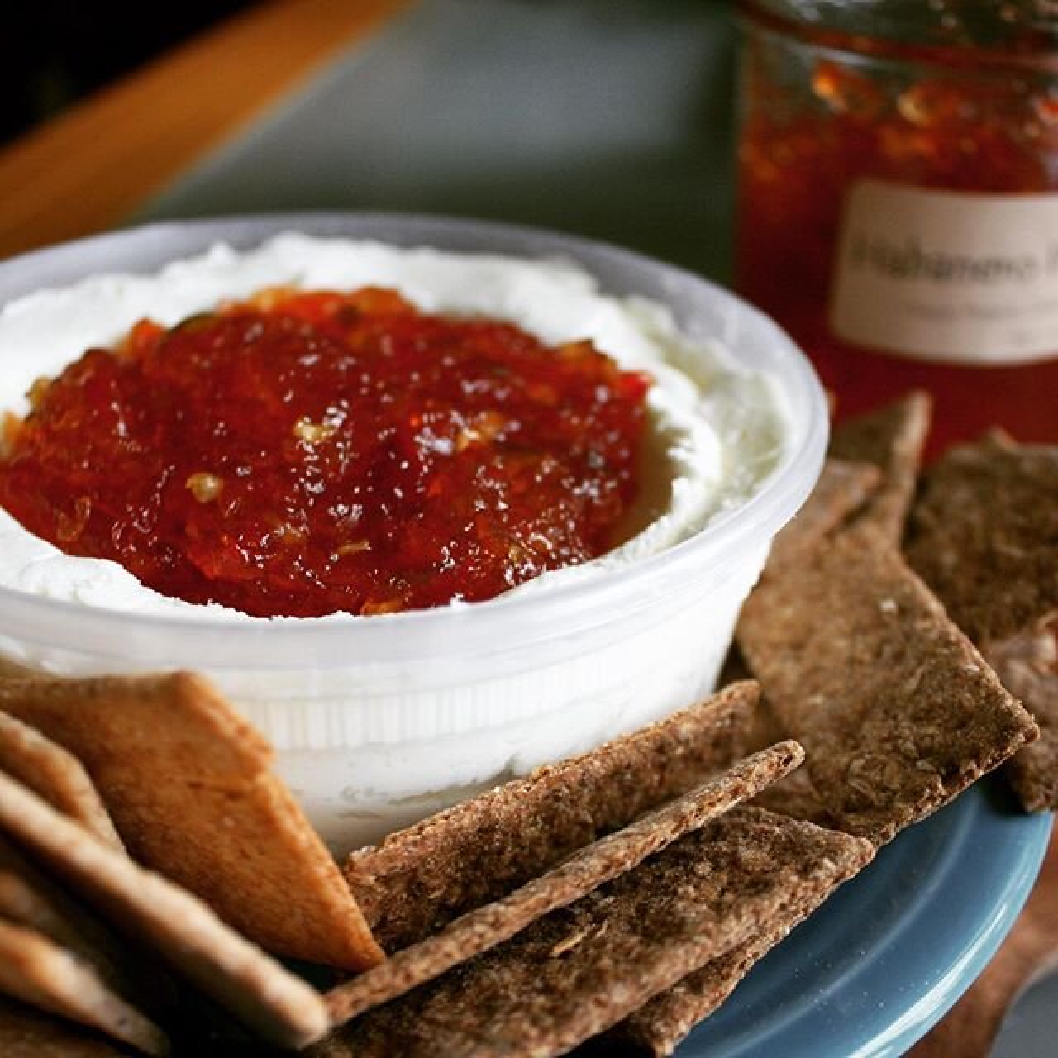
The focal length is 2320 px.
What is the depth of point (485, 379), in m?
0.273
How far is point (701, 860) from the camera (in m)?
0.231
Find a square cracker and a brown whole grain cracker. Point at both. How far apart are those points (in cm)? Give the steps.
Square cracker: at (559, 885), depth ~ 21.4 cm
Brown whole grain cracker: at (612, 946), depth ~ 21.9 cm
Offset in the image plane ~ 0.8 cm
Depth offset = 21.9 - 21.4 = 0.5 cm
Straight-line distance = sqrt(offset in the image plane**2 + depth offset**2) = sqrt(0.8**2 + 0.5**2) = 0.9 cm
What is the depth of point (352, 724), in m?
0.236
